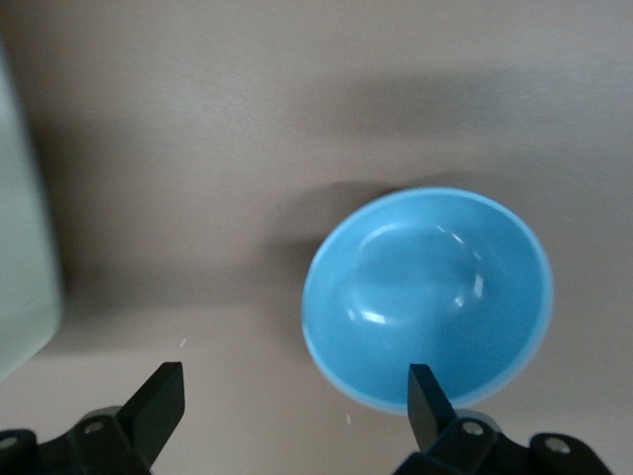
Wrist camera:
distance the blue bowl at 428,298 and the point at 93,411
Use a full sentence. -> The straight-line distance between the blue bowl at 428,298 and the point at 93,411 is 26.9 cm.
What depth does the camera see the blue bowl at 428,298 at? Use a full sentence. -> The picture puts the blue bowl at 428,298 at a depth of 25.4 cm.
Is it more than 50 cm from the camera to the point at 182,160? -> no
Find the real distance, not the image one, between the point at 182,160 and the point at 430,72. Use a full sentence. -> As the crow flies, the point at 182,160 to the point at 430,72 is 15.8 cm.
Which is farther out, the point at 93,411 or the point at 491,69? Use a full sentence. -> Seen from the camera, of the point at 93,411 and the point at 491,69 the further one is the point at 93,411.
